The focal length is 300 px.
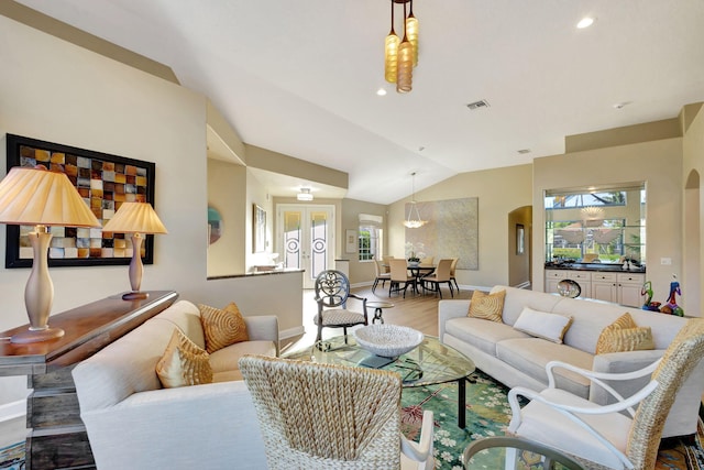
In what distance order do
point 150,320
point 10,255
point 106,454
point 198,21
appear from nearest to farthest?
1. point 106,454
2. point 150,320
3. point 10,255
4. point 198,21

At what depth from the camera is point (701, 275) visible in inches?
144

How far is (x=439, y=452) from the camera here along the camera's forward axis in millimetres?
1809

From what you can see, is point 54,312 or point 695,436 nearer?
point 695,436

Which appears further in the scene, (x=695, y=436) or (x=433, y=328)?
(x=433, y=328)

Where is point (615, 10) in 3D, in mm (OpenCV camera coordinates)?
(2146, -1828, 2422)

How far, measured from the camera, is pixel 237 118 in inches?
161

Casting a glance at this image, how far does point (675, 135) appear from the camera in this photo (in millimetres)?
4535

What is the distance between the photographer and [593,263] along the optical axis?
5.31 metres

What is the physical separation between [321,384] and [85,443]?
1060mm

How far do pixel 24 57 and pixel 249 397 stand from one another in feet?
9.77

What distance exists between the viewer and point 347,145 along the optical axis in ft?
18.2

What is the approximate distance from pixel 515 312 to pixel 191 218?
3488 millimetres

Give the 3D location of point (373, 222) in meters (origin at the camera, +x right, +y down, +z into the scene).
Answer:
(0.69, -0.39, 9.52)

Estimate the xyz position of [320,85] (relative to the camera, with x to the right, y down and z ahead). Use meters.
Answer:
(-0.38, -1.83, 3.64)

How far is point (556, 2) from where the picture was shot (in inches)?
92.0

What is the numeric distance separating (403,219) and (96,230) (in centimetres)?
828

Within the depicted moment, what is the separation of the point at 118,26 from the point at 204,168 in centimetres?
133

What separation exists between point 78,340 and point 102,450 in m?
0.46

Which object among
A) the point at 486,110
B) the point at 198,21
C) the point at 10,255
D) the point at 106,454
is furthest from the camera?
the point at 486,110

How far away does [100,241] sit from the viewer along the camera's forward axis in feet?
8.38

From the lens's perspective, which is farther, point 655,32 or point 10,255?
point 655,32

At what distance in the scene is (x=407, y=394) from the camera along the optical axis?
2.49 m
